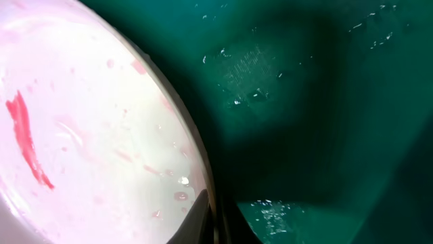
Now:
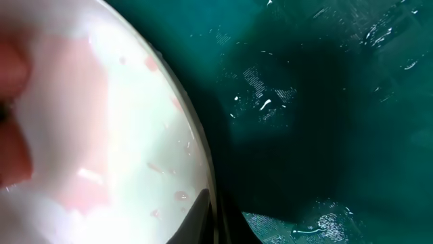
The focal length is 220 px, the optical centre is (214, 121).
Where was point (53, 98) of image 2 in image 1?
out of view
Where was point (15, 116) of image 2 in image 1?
out of view
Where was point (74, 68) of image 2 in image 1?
out of view
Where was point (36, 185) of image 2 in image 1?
out of view
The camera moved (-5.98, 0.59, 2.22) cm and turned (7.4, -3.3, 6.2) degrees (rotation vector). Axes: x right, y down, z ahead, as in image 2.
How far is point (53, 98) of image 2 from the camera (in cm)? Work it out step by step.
Same point in image 1: out of view, so can't triangulate
Estimated depth ≈ 11.8 cm
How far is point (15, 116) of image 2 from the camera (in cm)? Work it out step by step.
Same point in image 1: out of view, so can't triangulate
Estimated depth ≈ 13.1 cm
